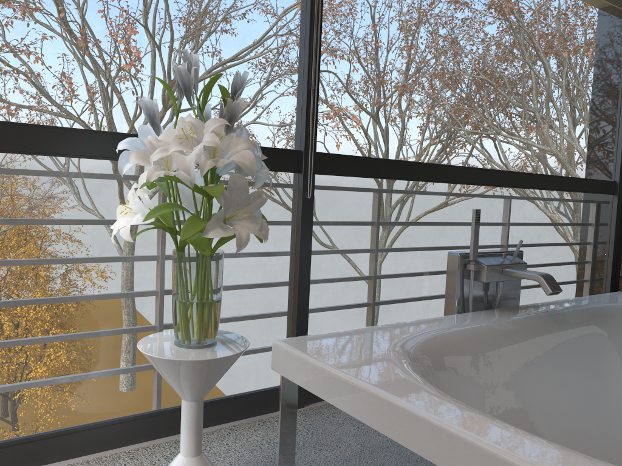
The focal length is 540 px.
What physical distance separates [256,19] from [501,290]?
8.40 feet

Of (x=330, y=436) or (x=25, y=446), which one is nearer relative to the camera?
(x=25, y=446)

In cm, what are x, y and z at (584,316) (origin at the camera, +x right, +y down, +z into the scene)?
(107, 35, 211)

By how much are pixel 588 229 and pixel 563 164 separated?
673 cm

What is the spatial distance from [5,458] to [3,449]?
0.10ft

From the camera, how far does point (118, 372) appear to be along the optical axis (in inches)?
193

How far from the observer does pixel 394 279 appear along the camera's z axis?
3691 mm

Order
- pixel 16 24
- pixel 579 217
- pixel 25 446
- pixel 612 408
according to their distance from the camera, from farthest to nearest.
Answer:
pixel 579 217 > pixel 16 24 > pixel 612 408 > pixel 25 446

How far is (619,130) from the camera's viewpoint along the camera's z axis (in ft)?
12.0

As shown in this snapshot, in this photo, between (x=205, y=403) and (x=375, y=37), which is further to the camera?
(x=375, y=37)

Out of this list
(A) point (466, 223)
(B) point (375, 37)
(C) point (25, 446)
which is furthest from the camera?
(B) point (375, 37)

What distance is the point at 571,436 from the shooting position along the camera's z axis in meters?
1.80

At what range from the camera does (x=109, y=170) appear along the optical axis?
3.32 m

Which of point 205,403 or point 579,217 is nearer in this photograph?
point 205,403

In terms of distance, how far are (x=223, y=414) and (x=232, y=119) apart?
4.06 ft

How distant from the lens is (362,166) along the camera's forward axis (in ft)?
7.82

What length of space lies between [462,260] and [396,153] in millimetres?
15126

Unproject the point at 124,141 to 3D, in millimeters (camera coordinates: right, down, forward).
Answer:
(-507, -236, 1468)

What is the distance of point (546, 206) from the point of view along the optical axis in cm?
1726

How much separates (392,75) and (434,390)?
10.4ft

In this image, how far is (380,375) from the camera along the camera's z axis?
1.23 metres

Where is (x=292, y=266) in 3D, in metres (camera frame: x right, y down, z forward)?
(-0.17, 0.35, 4.88)

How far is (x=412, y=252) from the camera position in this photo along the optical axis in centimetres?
378
